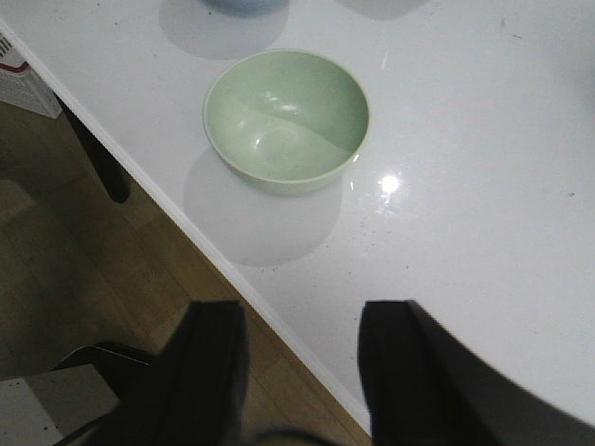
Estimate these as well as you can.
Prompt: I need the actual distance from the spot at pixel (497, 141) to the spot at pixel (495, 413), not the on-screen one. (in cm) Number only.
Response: 41.6

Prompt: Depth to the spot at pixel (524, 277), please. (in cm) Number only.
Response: 38.2

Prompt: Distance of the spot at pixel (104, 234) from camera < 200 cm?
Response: yes

